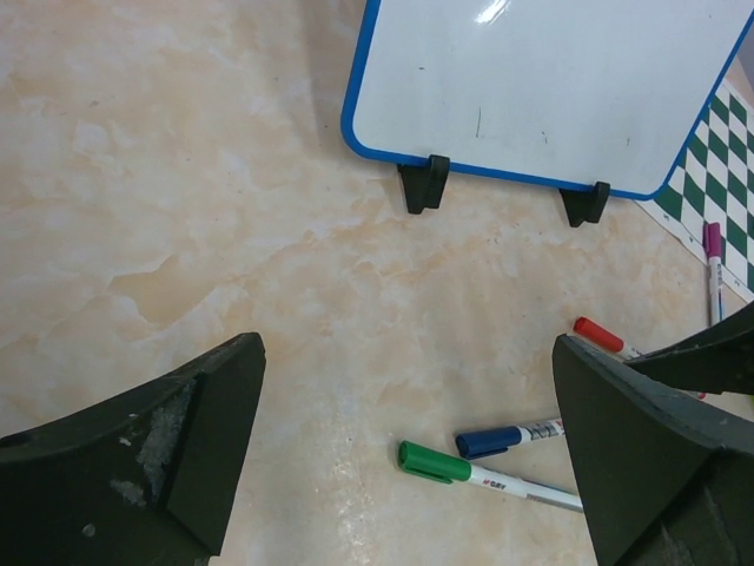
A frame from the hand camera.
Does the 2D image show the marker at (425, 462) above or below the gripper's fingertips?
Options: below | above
below
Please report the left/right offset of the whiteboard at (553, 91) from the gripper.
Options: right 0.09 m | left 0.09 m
right 0.09 m
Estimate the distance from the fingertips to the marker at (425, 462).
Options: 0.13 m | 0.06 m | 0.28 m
0.13 m
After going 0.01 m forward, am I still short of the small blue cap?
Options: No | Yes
Yes
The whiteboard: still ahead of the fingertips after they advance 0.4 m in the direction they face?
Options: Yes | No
No
